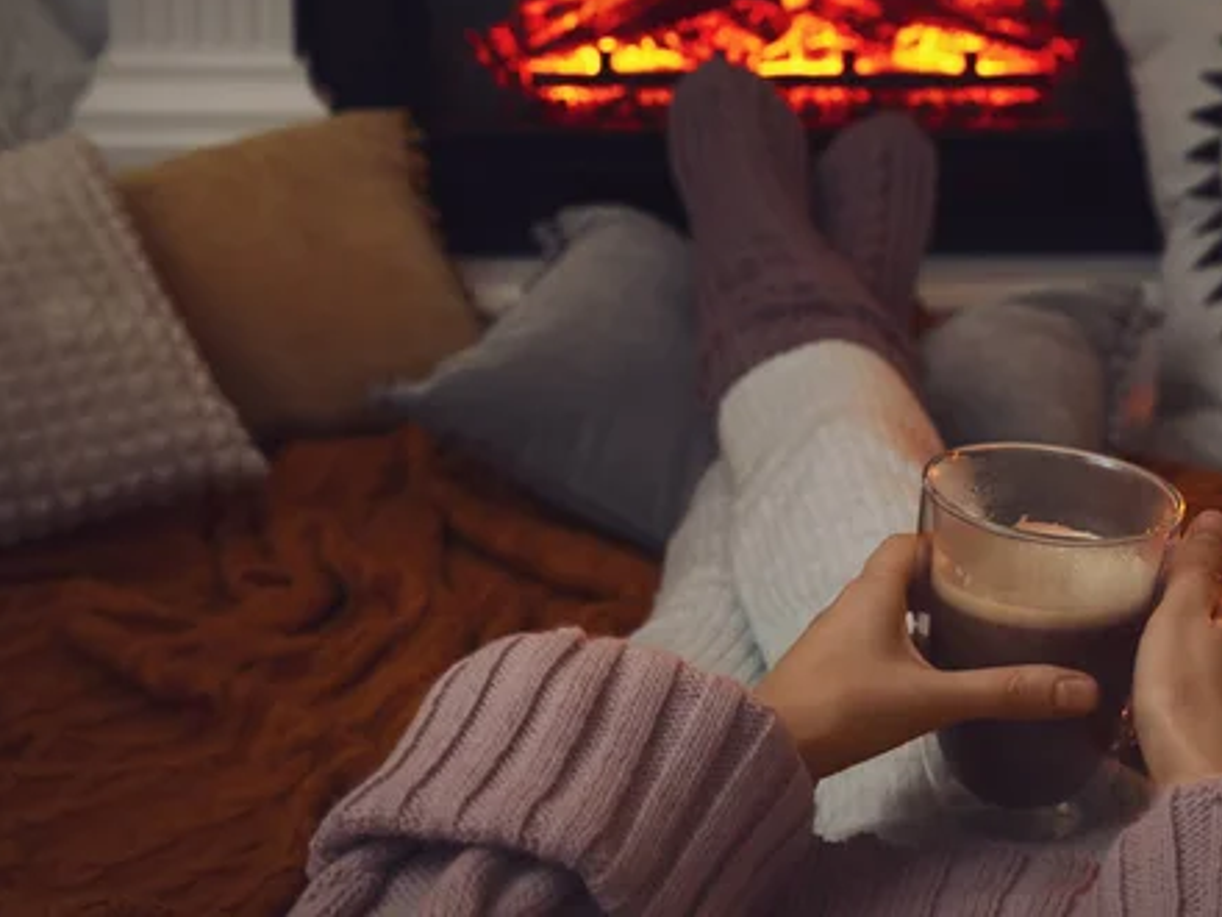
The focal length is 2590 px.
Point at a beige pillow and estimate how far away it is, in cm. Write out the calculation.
Pixel: (306, 268)
Opposite edges: (190, 154), (417, 376)
Apparent span = √((417 − 190)² + (376 − 154)²) = 318 px
Actual span ≈ 35.0 cm
Depth = focal length × actual span / apparent span = 2590 × 35.0 / 318 = 285.1 cm
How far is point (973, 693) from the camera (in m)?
1.835
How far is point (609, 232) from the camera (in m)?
2.978
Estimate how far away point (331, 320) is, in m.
2.840
